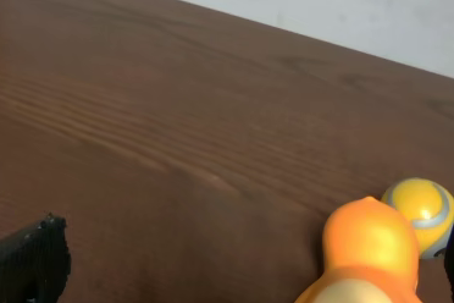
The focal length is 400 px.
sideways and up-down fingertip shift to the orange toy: 0.06 meters right and 0.10 meters down
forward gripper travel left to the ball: 0.15 meters
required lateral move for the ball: right
